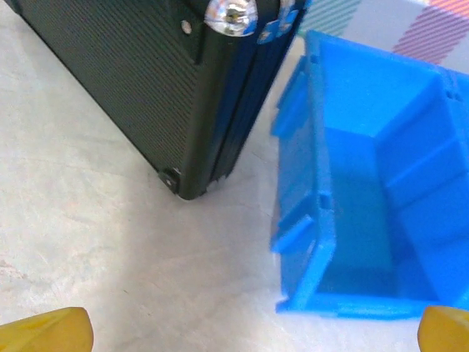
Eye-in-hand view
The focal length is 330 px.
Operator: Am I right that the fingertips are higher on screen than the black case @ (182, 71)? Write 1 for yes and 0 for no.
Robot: 0
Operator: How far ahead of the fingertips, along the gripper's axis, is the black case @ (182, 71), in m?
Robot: 0.118
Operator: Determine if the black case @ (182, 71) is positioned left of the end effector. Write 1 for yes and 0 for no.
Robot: 1
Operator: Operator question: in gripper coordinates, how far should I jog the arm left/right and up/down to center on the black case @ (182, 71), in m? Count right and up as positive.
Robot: [-0.038, 0.058]
